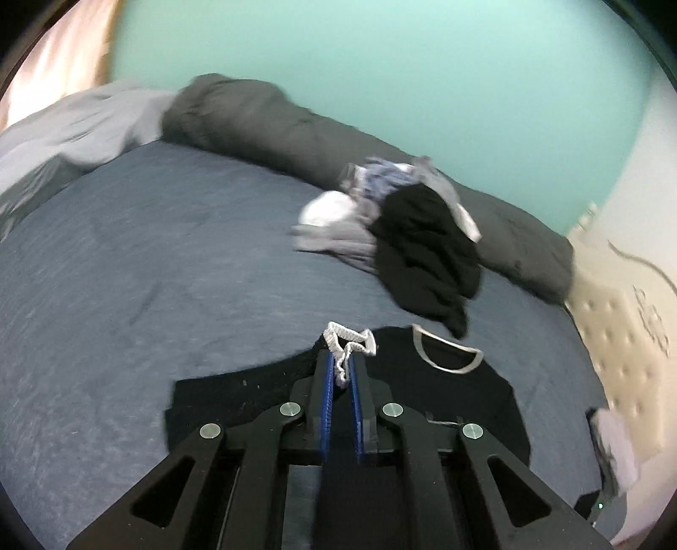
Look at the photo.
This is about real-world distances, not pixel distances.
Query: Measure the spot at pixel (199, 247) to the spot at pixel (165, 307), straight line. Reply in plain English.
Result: It comes to 0.15 metres.
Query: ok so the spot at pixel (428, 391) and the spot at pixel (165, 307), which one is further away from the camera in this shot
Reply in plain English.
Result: the spot at pixel (428, 391)
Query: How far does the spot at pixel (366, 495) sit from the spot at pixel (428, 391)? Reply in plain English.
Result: Roughly 0.21 metres.
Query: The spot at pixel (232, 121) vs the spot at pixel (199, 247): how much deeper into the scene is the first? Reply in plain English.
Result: The spot at pixel (232, 121) sits 0.17 metres further back.
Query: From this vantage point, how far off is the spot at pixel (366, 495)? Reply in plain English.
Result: Maybe 0.24 metres.
